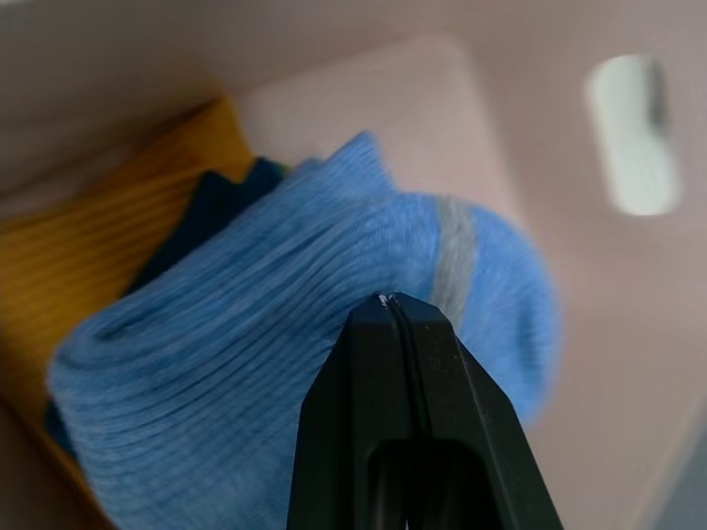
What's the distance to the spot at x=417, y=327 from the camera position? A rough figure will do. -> Roughly 7 cm.
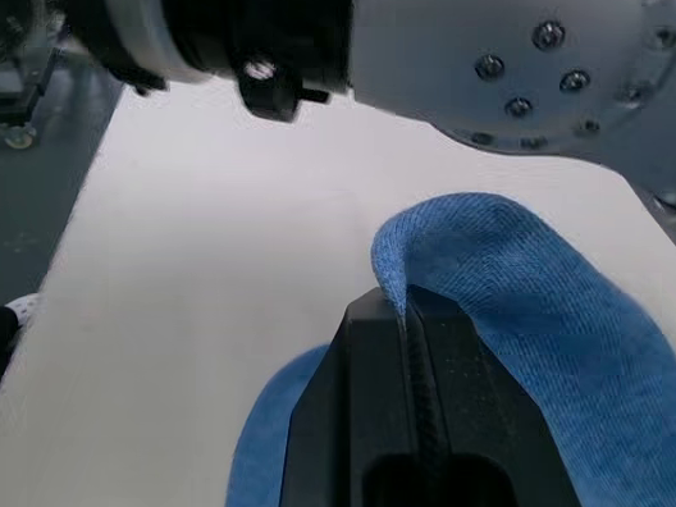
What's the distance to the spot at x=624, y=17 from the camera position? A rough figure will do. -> Roughly 9 cm.
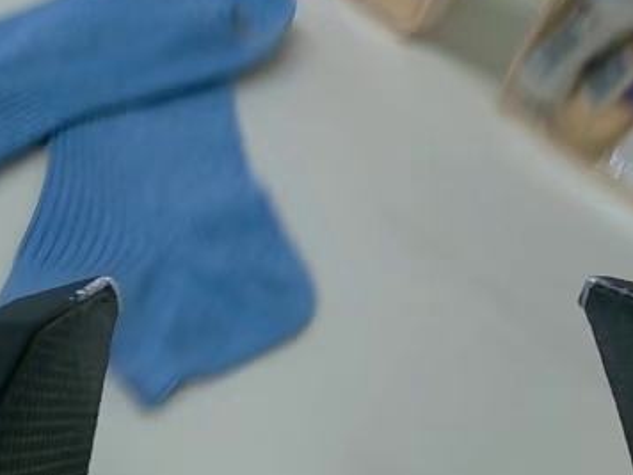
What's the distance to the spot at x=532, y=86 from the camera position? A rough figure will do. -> Roughly 36 cm.
